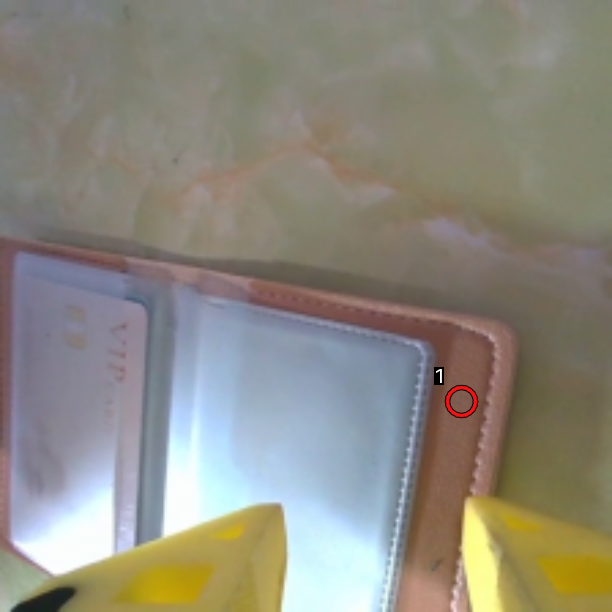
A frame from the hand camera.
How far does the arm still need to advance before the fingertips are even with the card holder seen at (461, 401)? 0.6 inches
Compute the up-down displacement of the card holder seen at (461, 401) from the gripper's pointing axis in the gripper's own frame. up: 0.6 inches
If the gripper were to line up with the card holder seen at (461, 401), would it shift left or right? right
